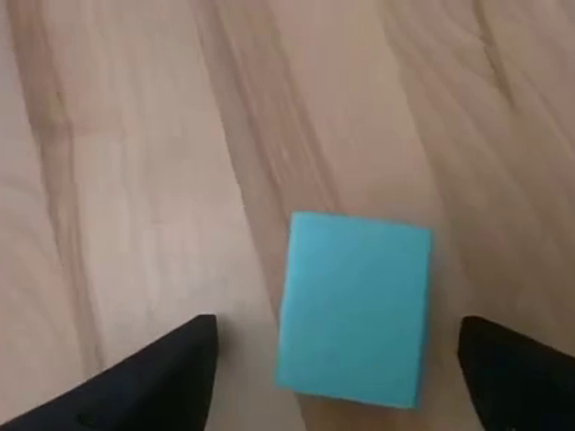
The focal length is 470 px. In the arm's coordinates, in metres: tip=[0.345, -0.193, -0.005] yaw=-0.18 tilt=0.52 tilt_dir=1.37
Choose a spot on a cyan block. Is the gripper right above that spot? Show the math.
Cyan block: at (353, 305)
Spot straight below the gripper: (339, 345)
Gap right in the image ~ 0.001 m
Gap up in the image ~ 0.007 m
Image right, in the arm's axes = (cos(yaw), sin(yaw)) = (cos(-0.18), sin(-0.18)) = (0.984, -0.179)
Image up, in the arm's axes = (-sin(yaw), cos(yaw)) = (0.179, 0.984)
Move = gap right * image right + gap up * image up = 0.001 * (0.984, -0.179) + 0.007 * (0.179, 0.984) = (0.002, 0.007) m
Target = tip + move = (0.345, -0.193) + (0.002, 0.007) = (0.347, -0.186) m
Distance to move = sqrt(0.002**2 + 0.007**2) = 0.007 m
Lined up (within 0.02 m)? 0.007 < 0.02, so yes
